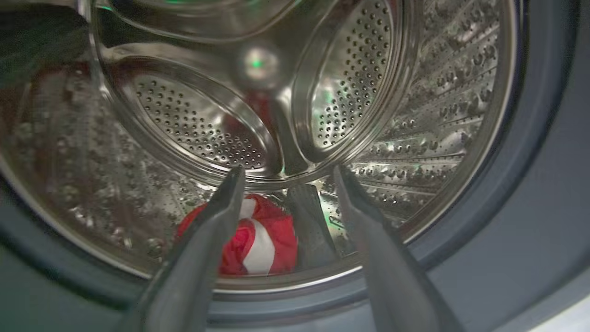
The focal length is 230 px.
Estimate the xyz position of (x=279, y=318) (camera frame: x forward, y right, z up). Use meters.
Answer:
(0.203, -0.012, -0.144)

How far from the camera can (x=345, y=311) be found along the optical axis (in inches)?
7.95

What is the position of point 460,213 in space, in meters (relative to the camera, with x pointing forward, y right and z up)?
(0.186, 0.140, -0.045)

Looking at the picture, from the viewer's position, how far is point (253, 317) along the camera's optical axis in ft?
0.663

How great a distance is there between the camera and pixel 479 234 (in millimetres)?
166

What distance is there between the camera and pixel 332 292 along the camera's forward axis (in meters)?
0.216

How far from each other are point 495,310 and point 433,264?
5.0 centimetres

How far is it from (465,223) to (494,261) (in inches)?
1.38

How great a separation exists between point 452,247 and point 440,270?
0.021 metres

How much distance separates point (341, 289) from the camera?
0.709ft

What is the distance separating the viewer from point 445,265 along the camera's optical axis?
0.179m

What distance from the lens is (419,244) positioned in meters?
0.206

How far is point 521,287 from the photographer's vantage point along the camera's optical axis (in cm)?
13.1

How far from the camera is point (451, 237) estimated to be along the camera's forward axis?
185 mm

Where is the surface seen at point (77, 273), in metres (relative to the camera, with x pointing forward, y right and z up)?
(0.136, -0.136, -0.072)
